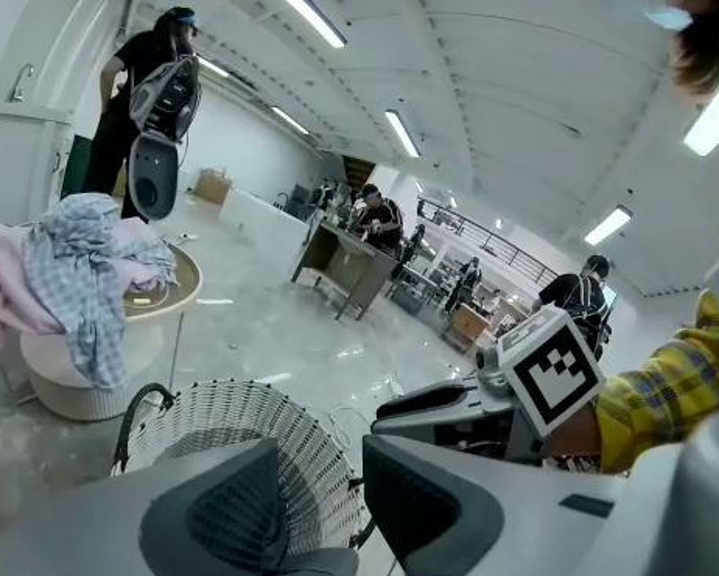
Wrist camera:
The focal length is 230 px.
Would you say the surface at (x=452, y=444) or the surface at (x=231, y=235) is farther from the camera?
surface at (x=231, y=235)
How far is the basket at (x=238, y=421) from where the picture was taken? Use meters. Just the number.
0.41
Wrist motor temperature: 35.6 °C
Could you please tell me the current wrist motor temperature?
The wrist motor temperature is 35.6 °C.
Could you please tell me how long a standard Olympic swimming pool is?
50 metres
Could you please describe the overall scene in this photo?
This is a bright, white-walled indoor workspace with a glossy floor and strip lights on the ceiling, where several people in dark clothes are standing or working at tables. In the foreground there are gripper jaws and a woven container, with a heap of fabric on a round table to the left. On the right, an arm in a yellow plaid sleeve is next to another gripper device.
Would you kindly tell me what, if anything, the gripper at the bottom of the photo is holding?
The gripper's jaws are open and it doesn't appear to be holding anything.
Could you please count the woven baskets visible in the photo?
There is one woven basket.
